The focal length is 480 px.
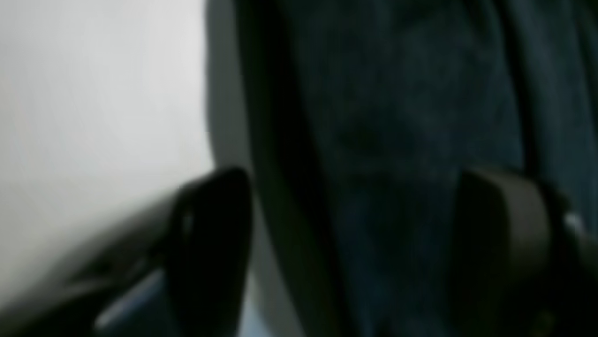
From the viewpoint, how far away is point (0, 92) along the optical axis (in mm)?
89

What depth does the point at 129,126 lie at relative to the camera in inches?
3.94

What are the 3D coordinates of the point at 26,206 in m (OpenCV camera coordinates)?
(-0.047, 0.007, 0.090)

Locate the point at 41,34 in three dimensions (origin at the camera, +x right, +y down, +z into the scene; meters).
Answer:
(-0.045, -0.023, 0.094)

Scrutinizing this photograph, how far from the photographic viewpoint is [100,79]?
98 millimetres

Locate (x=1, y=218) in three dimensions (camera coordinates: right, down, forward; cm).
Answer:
(-5.0, 0.9, 8.7)

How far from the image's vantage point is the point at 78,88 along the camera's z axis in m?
0.10

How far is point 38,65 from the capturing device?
0.09m

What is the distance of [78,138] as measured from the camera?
0.10 meters

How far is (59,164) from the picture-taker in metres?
0.09

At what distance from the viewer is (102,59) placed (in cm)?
9.9

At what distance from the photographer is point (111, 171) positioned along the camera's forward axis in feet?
0.32

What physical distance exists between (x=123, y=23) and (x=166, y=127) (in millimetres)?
21
